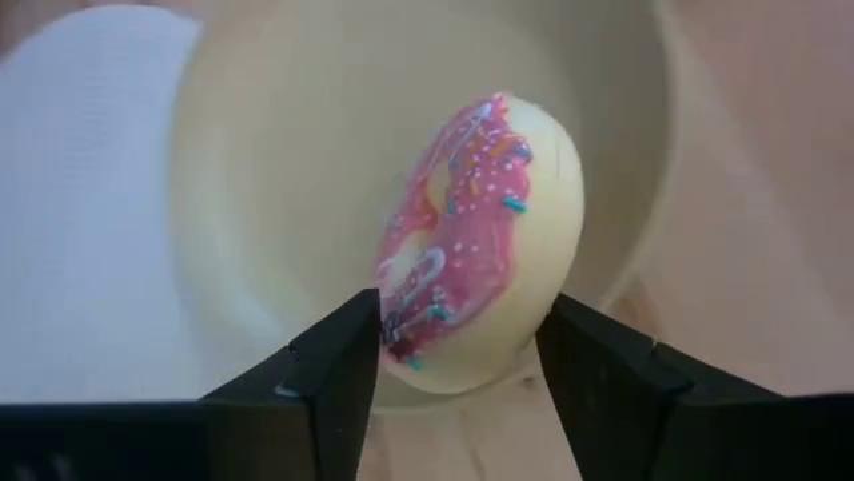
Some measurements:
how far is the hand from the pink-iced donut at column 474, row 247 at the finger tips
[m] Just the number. 0.030
